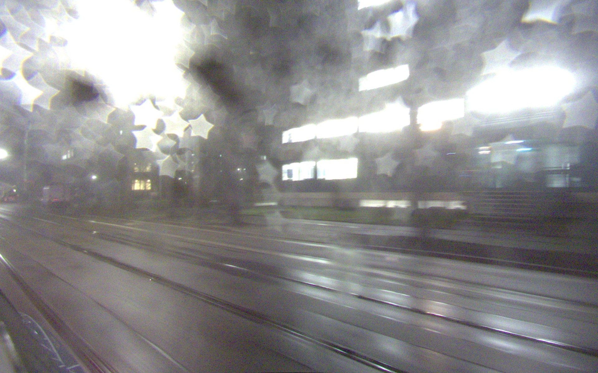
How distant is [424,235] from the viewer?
8.37 metres

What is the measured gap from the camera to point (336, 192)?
24.9 meters

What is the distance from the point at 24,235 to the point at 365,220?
12.9 meters

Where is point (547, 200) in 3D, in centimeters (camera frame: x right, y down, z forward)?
(1213, 72, 1491)

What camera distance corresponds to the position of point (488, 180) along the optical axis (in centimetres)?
1668

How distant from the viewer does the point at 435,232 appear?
27.8 ft

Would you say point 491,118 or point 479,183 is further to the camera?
point 479,183

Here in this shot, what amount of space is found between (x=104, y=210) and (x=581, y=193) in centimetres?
2860

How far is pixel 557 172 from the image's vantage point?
14711mm

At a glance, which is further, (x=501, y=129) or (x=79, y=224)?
(x=501, y=129)

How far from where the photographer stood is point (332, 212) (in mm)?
18048

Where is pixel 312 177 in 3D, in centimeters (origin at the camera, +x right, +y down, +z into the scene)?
(158, -66, 2663)

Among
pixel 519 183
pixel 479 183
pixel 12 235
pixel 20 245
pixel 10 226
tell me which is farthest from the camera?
pixel 479 183

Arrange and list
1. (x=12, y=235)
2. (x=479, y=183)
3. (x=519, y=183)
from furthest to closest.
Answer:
1. (x=479, y=183)
2. (x=519, y=183)
3. (x=12, y=235)

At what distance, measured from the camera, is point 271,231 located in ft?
38.6

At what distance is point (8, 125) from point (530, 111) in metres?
35.3

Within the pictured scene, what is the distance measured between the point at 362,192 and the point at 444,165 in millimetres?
6030

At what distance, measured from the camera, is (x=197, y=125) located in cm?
1679

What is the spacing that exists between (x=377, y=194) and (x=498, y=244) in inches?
591

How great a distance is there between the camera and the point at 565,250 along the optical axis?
652 cm

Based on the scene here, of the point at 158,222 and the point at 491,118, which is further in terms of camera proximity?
the point at 491,118

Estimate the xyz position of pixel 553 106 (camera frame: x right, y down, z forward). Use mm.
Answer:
(12242, -3635, 14677)

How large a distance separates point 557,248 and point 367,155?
54.0 feet
